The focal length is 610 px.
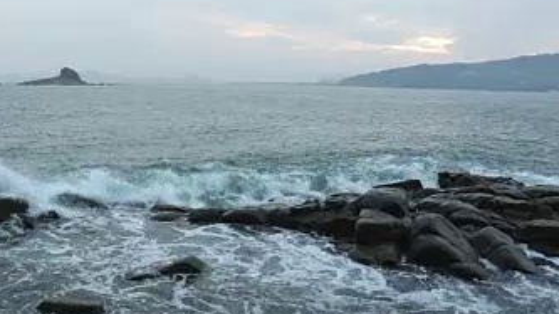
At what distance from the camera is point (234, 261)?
1513 cm

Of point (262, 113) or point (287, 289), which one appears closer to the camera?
point (287, 289)

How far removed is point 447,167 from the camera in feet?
110

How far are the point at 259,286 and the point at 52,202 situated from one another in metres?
9.69

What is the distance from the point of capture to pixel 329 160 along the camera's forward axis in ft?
108

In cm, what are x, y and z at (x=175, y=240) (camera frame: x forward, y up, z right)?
(1666, -232, -288)

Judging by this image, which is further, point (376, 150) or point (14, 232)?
point (376, 150)

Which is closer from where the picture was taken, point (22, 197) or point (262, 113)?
point (22, 197)

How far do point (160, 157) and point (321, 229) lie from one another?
14909 millimetres

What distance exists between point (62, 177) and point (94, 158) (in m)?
5.77

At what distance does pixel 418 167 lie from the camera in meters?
32.5

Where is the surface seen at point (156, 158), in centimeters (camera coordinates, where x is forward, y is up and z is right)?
(3058, -8, -621)

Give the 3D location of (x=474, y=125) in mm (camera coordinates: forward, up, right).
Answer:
(63216, 2940, 18451)

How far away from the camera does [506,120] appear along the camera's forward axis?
7357 cm

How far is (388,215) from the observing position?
17746 millimetres

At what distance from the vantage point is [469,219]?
18.7m

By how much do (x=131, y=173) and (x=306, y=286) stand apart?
45.5 ft

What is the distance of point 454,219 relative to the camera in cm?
1888

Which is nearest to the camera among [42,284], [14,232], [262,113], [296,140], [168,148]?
[42,284]

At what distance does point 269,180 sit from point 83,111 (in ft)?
138

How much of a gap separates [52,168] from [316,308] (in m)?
17.9

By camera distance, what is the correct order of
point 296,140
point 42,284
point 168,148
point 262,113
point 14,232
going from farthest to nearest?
point 262,113 > point 296,140 > point 168,148 > point 14,232 > point 42,284

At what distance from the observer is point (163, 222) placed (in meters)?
18.8
